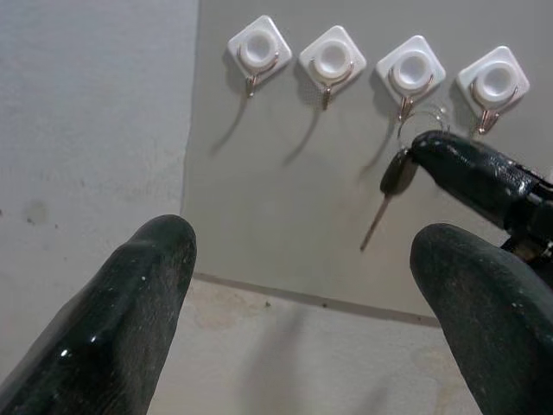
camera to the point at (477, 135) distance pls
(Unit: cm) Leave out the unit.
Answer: 28
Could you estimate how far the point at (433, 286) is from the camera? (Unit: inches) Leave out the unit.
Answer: 4
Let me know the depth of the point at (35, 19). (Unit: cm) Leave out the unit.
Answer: 30
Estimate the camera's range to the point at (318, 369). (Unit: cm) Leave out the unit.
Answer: 34
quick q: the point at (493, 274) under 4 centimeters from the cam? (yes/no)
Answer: No.
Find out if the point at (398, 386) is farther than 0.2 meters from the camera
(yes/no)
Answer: Yes.
